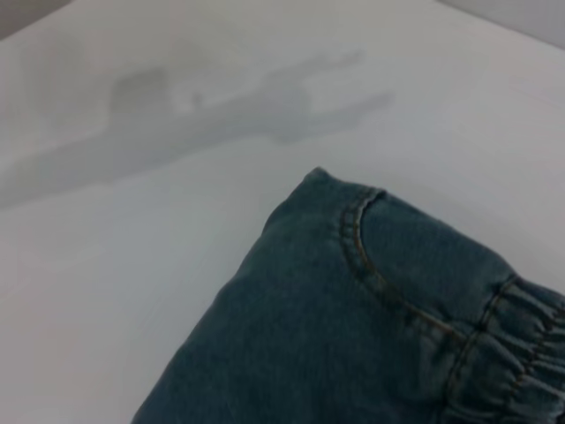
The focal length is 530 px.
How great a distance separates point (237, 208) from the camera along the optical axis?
13.86 inches

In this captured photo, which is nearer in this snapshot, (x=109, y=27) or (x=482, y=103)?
(x=482, y=103)

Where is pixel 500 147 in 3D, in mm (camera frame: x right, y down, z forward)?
(130, -41, 330)

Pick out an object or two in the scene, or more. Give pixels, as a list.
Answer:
- waist (516, 339)

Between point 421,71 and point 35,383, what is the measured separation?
32.4 cm

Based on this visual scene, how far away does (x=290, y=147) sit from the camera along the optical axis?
1.235 feet

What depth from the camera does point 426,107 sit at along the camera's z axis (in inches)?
14.46

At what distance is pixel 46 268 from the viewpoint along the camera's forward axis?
1.179 feet

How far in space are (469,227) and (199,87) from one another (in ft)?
0.837

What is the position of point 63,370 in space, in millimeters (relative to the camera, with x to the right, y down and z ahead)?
(-128, 89, 307)

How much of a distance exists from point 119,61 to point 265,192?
24.5cm

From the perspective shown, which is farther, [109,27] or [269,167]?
[109,27]

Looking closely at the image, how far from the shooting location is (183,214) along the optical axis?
14.21 inches

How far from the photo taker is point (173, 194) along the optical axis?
375mm

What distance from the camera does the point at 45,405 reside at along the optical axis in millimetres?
295

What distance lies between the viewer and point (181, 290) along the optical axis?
0.321m

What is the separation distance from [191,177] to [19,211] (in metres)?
0.135
